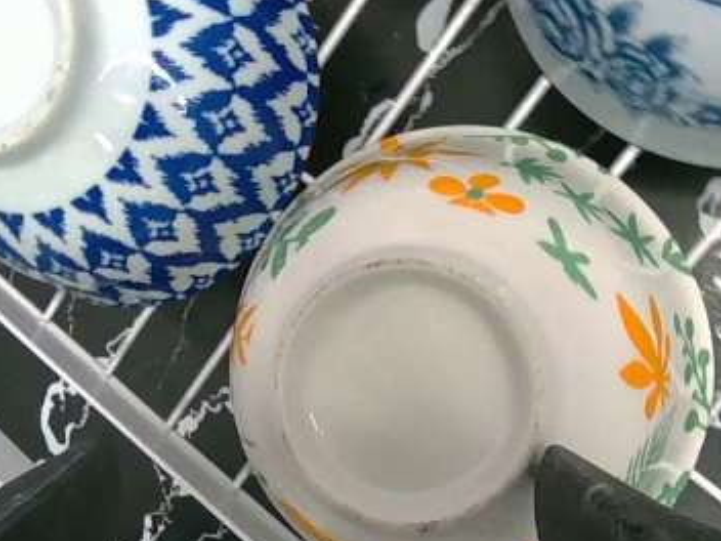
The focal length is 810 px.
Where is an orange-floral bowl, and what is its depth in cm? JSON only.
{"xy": [468, 300], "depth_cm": 13.7}
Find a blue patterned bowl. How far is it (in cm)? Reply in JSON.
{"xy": [109, 70], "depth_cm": 17.0}
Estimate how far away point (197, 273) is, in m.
0.20
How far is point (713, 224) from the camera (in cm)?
22.3
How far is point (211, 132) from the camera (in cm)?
17.7
